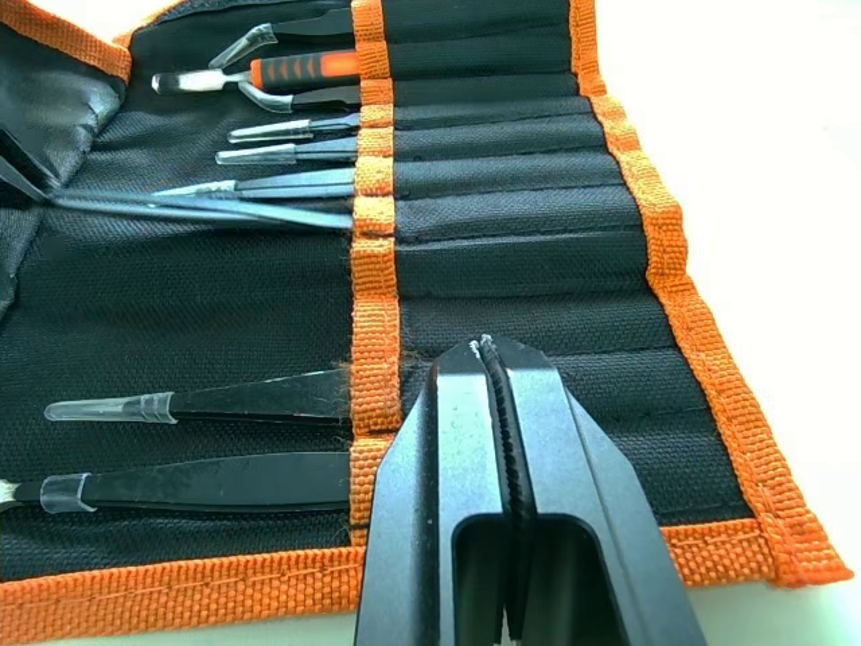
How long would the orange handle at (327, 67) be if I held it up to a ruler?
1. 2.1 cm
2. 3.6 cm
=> 2
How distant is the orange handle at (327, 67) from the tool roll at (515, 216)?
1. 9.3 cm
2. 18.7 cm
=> 1
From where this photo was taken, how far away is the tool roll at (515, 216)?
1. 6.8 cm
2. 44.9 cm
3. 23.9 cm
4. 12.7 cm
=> 4
